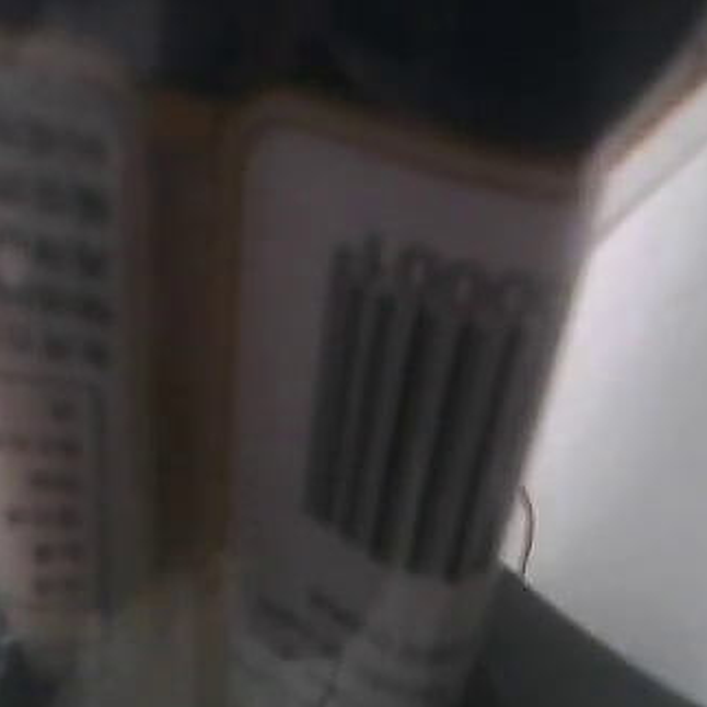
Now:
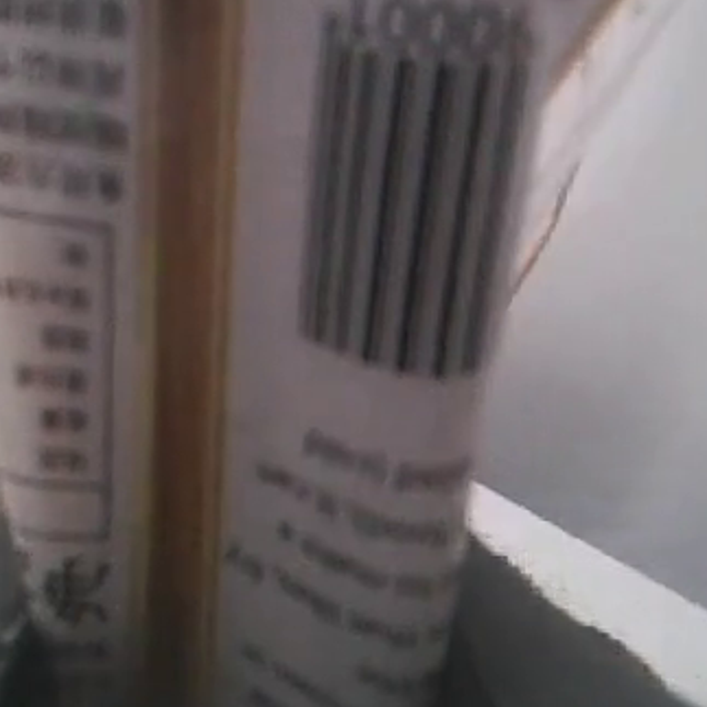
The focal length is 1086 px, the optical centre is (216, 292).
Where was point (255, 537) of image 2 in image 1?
moved
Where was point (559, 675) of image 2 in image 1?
out of view
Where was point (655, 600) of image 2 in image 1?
out of view
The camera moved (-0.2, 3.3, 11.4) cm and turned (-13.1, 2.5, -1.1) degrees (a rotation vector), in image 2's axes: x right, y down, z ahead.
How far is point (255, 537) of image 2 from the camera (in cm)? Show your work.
Same point in image 1: it moved, so can't triangulate
Estimated depth: about 7.5 cm
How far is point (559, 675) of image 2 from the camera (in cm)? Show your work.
Same point in image 1: out of view, so can't triangulate
Estimated depth: about 7.0 cm
